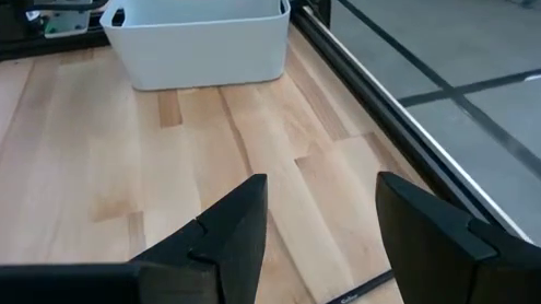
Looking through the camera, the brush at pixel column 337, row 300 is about 9.2 inches away.
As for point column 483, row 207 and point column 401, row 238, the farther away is point column 483, row 207.
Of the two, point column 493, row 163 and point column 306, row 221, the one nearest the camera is point column 306, row 221.
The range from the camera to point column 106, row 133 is 14.4 inches.
